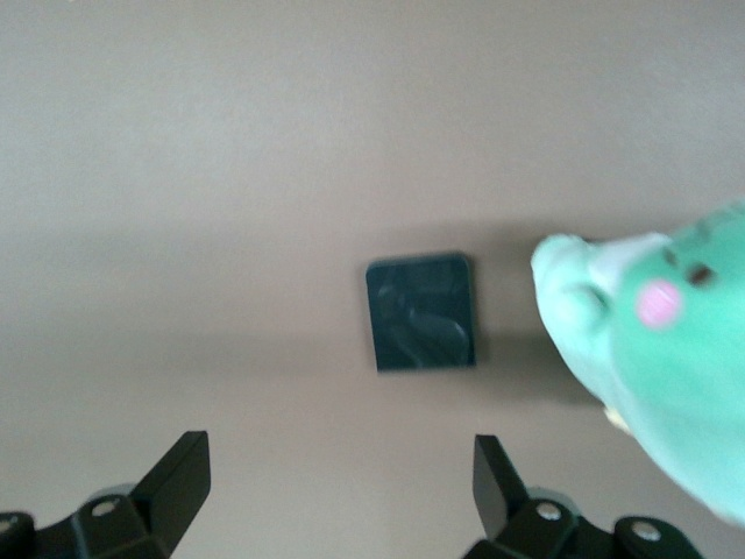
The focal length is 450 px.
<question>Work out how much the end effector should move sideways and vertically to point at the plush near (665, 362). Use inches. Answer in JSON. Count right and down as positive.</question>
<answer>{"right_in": 4.6, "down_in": -1.2}</answer>
